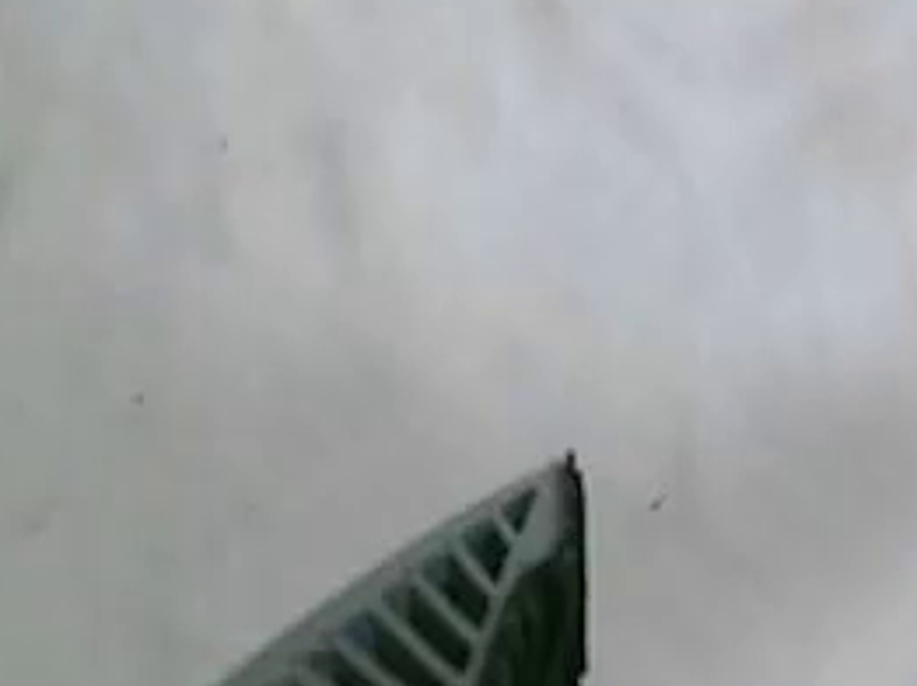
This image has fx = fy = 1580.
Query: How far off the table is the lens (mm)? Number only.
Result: 159
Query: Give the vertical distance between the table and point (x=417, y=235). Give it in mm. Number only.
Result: 0
